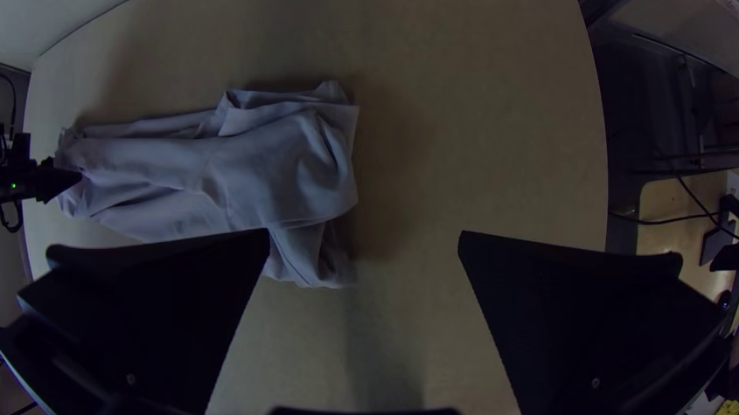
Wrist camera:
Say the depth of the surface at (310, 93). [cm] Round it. Roughly 28 centimeters from the viewpoint.
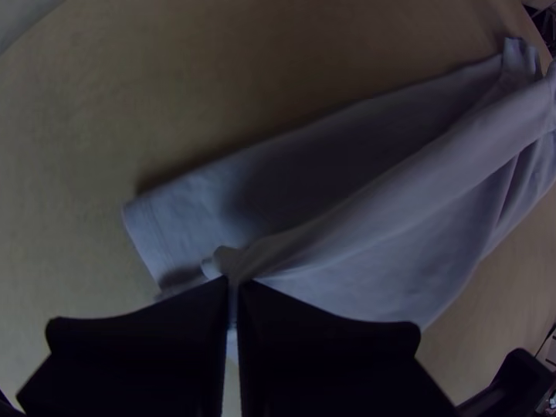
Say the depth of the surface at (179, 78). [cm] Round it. Roughly 16 centimeters from the viewpoint.
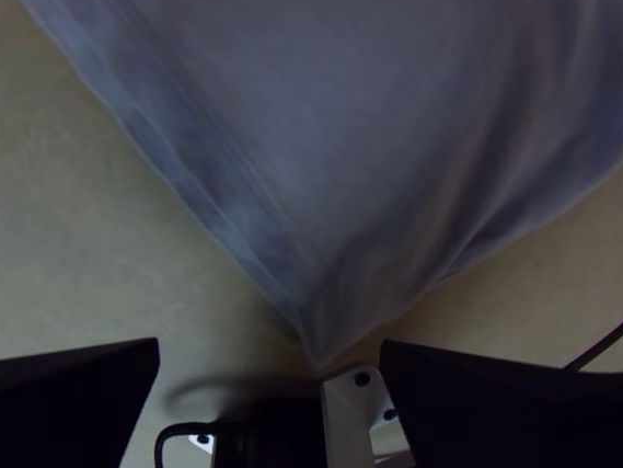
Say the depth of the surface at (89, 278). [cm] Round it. Roughly 13 centimeters from the viewpoint.
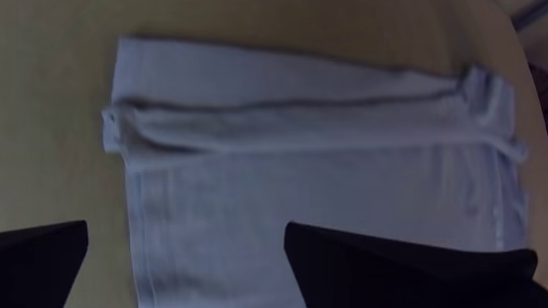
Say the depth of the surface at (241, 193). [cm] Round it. Roughly 26 centimeters from the viewpoint.
